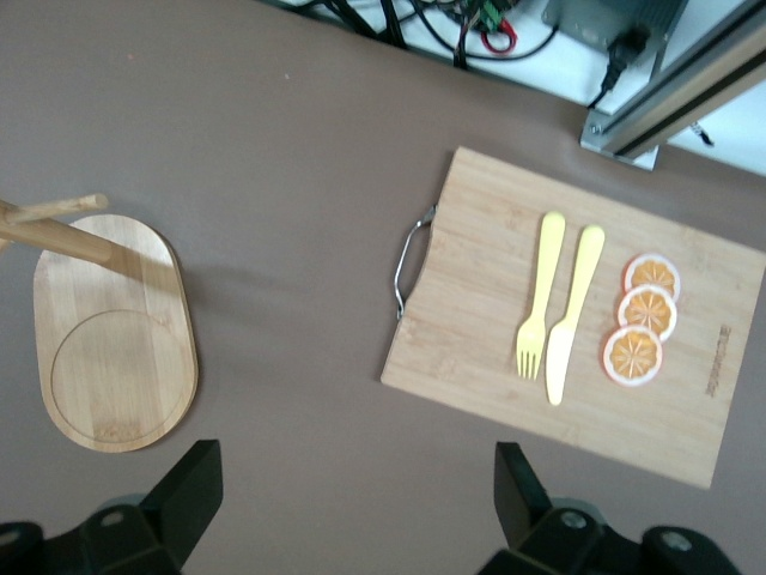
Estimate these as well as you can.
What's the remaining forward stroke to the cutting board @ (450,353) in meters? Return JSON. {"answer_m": 0.267}
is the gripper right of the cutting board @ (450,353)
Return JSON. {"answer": false}
